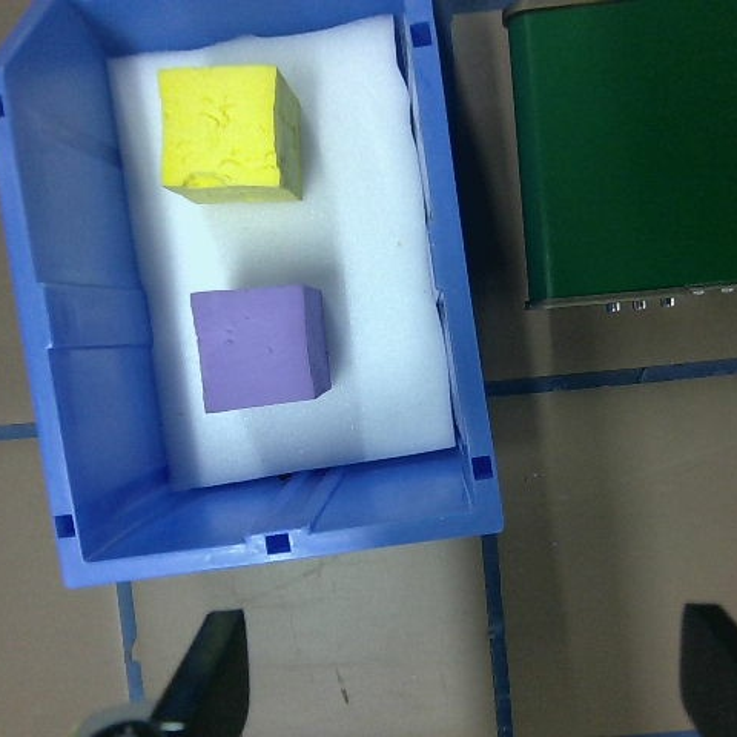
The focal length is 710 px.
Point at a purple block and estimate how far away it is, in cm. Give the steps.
Position in the image: (261, 337)
Opposite edges: (200, 353), (324, 337)
Apparent size = sqrt((324 - 200)^2 + (353 - 337)^2) = 125 px
Actual size ≈ 6.6 cm
Depth = focal length * actual size / apparent size = 710 * 6.6 / 125 = 37.5 cm
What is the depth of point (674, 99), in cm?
36.4
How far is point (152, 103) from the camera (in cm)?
41.2
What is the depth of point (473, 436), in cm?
31.1
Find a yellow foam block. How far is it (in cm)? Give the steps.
Position in the image: (231, 115)
Opposite edges: (163, 136), (298, 132)
Apparent size = sqrt((298 - 163)^2 + (136 - 132)^2) = 135 px
Actual size ≈ 7.2 cm
Depth = focal length * actual size / apparent size = 710 * 7.2 / 135 = 37.9 cm
